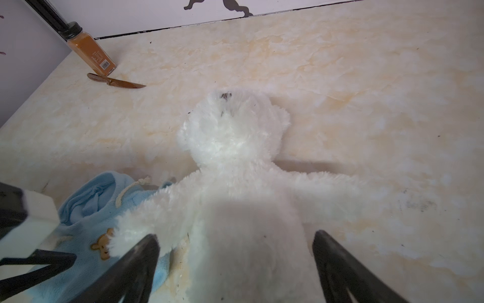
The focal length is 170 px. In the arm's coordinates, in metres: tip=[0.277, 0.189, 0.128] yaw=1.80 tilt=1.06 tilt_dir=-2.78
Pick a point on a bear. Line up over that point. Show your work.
Bear: at (237, 202)
Where the gripper would land: (257, 250)
Error right in the image ≈ -0.010 m
Error up in the image ≈ 0.034 m
Image right, in the arm's axes = (cos(yaw), sin(yaw)) = (cos(1.80), sin(1.80)) = (-0.227, 0.974)
Image up, in the arm's axes = (-sin(yaw), cos(yaw)) = (-0.974, -0.227)
Move = error right × image right + error up × image up = -0.010 × (-0.227, 0.974) + 0.034 × (-0.974, -0.227) = (-0.031, -0.017) m
Goal = tip + move = (0.277, 0.189) + (-0.031, -0.017) = (0.246, 0.172) m
Distance to move = √((-0.031)² + (-0.017)²) = 0.035 m
Lined up before the move (within 0.02 m)? 0.035 ≥ 0.02, so no
